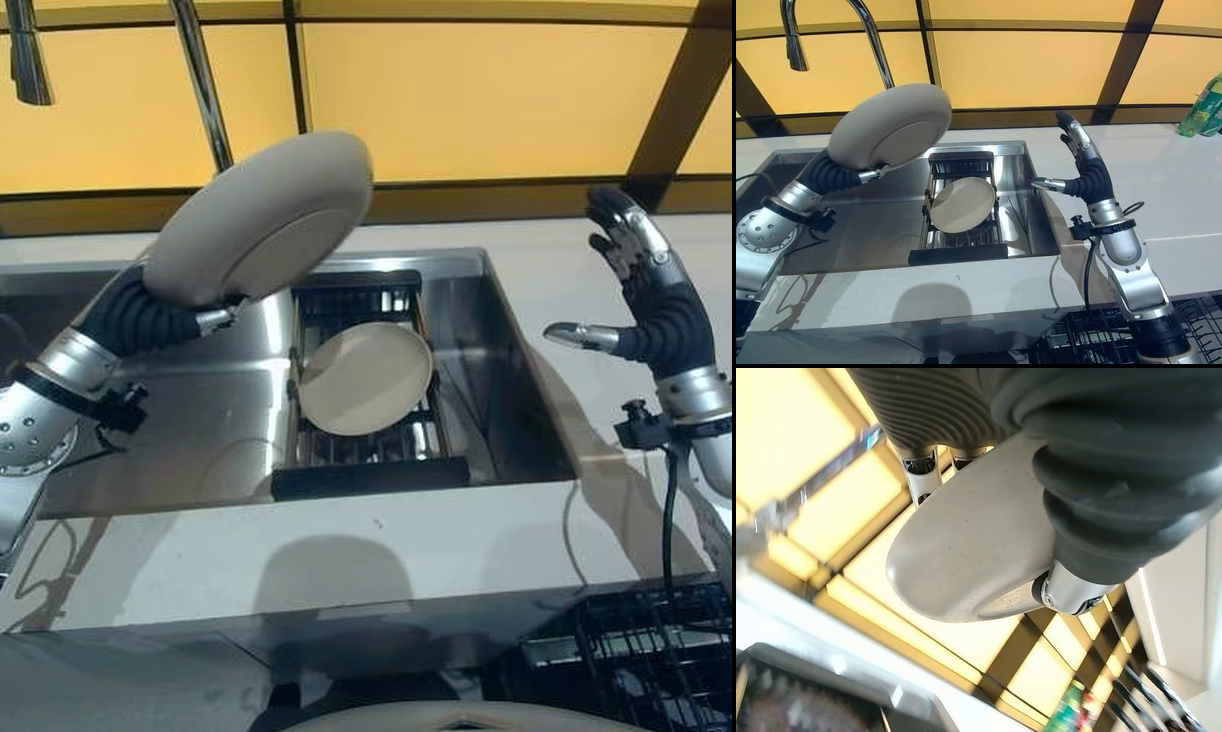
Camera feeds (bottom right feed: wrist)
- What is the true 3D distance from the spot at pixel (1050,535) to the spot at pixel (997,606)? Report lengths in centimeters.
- 7 cm.
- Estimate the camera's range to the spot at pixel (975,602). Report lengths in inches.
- 4 in.
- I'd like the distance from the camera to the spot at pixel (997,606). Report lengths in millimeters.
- 134 mm.
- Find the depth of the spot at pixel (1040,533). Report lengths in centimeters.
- 8 cm.
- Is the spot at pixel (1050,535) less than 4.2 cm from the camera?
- No.
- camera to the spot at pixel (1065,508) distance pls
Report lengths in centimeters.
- 6 cm.
